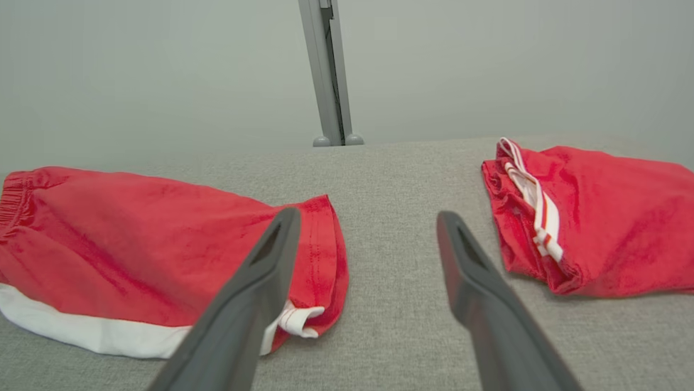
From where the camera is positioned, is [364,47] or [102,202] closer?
[102,202]

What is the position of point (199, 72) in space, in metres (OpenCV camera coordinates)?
(-0.293, -0.247, 0.714)

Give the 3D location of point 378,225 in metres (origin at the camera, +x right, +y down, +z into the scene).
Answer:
(0.027, 0.025, 0.297)

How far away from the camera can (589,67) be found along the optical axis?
0.606 meters

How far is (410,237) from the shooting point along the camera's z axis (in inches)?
11.05

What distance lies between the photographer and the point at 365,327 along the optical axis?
0.719 feet

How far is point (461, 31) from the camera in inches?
23.93

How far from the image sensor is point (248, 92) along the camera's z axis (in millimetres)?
723

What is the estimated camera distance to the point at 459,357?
19.6 cm

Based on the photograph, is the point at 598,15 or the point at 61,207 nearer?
the point at 61,207

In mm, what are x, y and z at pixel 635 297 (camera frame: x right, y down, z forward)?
(190, 68, 212)

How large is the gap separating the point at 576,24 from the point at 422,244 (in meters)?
0.565

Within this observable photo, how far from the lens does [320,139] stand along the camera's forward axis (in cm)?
75.7

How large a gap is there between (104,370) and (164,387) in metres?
0.215

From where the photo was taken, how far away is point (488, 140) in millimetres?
439

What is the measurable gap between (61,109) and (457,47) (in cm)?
86.7

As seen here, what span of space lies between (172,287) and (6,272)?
142 mm

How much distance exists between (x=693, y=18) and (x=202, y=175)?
0.822m

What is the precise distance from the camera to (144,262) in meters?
0.235

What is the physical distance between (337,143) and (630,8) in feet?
1.921

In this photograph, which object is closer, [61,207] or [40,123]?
[61,207]

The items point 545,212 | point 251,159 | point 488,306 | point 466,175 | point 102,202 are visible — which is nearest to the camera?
point 488,306

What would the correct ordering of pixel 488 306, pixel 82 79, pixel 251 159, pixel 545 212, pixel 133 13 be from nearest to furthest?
pixel 488 306
pixel 545 212
pixel 251 159
pixel 133 13
pixel 82 79
